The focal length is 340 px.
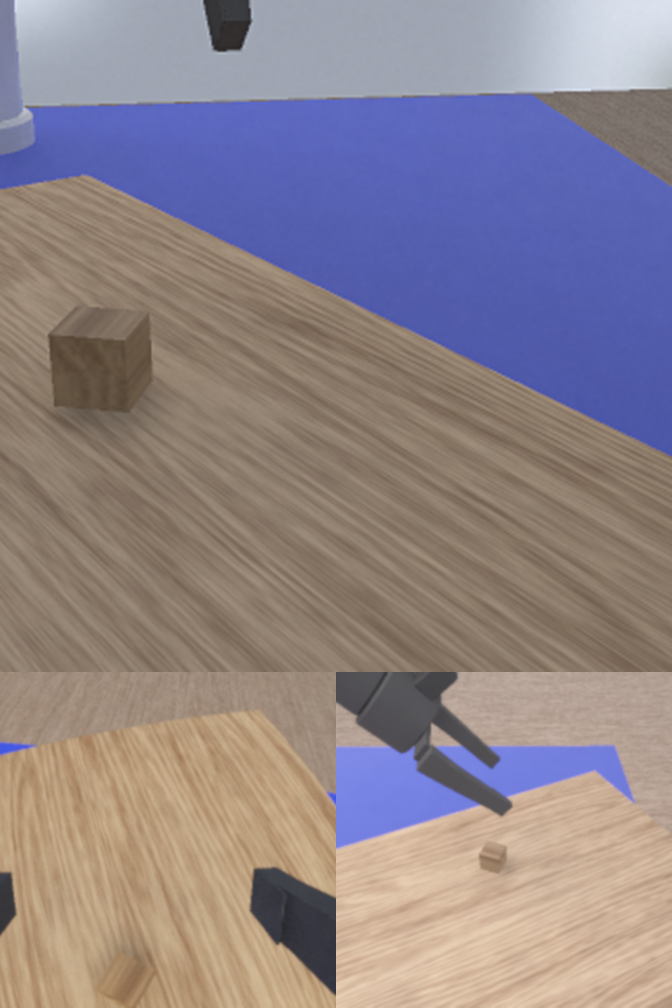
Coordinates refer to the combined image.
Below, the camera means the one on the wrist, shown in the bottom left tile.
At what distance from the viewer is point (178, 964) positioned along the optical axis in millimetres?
253

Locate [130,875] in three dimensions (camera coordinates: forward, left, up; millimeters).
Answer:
(290, 33, -30)

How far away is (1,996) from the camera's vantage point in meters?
0.217

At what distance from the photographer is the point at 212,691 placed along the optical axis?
1970 millimetres

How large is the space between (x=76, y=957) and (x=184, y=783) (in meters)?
0.208

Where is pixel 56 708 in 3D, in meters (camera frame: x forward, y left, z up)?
(1.717, 0.621, 0.748)

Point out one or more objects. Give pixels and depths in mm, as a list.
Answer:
- cube [126,981]: 212 mm

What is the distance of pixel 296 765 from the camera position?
0.396 meters

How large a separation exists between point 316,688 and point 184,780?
2440mm

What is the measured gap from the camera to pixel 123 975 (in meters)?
0.214

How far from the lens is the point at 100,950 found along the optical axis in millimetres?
250

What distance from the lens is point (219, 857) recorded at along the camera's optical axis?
12.21 inches

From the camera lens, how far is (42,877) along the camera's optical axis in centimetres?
27.6
